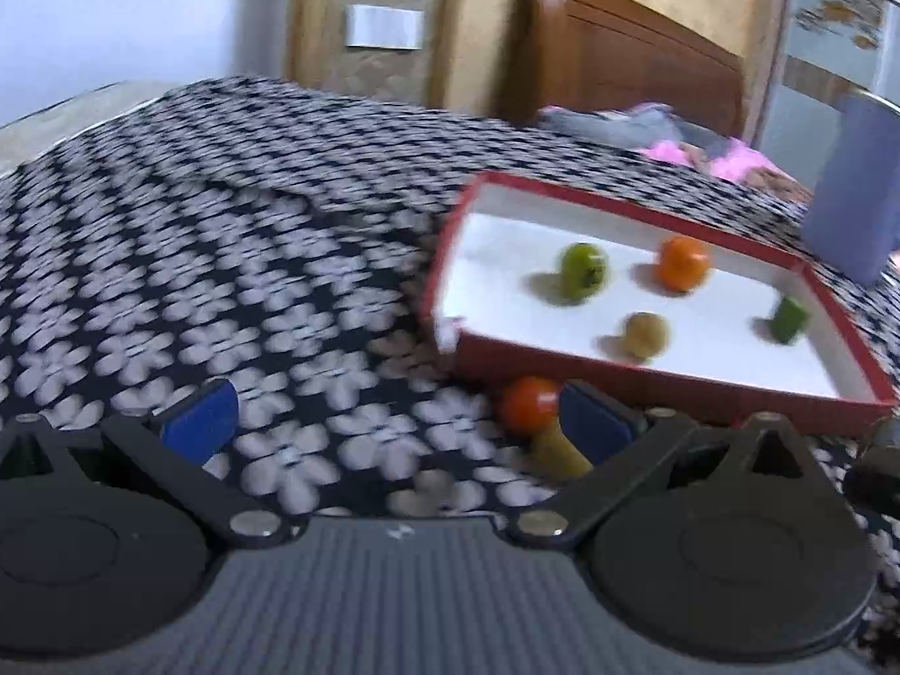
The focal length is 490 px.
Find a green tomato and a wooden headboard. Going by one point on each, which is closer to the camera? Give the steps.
Green tomato: pixel (584, 264), depth ≈ 28.0 cm
Wooden headboard: pixel (584, 48), depth ≈ 123.8 cm
Depths: 28.0 < 123.8
Closer to the camera: green tomato
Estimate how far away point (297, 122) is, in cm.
54.3
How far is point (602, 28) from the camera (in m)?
1.260
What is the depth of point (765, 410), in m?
0.194
